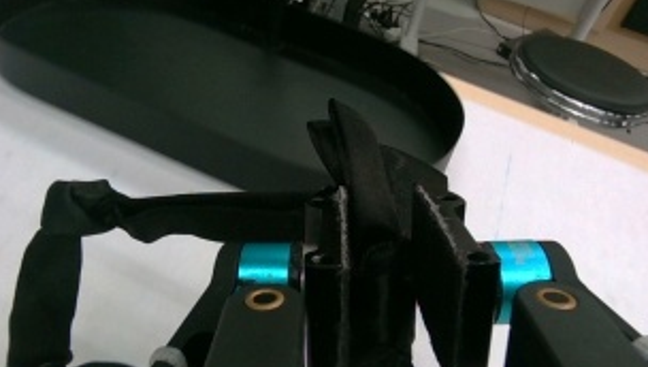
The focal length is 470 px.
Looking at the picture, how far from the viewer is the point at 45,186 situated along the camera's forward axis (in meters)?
0.21

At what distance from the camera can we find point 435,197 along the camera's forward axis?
9.6 centimetres

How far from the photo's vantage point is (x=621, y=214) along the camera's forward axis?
0.899 feet

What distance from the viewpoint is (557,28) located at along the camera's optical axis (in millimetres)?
2176

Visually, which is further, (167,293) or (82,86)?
(82,86)

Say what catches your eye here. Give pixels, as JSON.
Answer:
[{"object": "black strap", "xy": [201, 210]}]

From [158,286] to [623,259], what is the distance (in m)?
0.24

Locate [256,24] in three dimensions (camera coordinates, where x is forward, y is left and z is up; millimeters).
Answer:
(346, 49, 116)

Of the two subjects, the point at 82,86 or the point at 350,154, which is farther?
the point at 82,86

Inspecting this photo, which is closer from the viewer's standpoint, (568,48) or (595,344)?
(595,344)

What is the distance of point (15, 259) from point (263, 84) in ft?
0.58

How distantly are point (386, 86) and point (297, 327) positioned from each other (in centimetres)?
28.1

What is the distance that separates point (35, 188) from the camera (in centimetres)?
21.0

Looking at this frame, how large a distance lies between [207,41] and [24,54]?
0.413 ft

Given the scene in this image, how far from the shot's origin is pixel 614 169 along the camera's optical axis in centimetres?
30.9

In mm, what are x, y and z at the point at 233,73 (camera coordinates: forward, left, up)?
(311, 60, 72)

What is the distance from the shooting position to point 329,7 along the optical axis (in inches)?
63.71

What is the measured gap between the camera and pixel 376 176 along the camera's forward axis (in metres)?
0.12
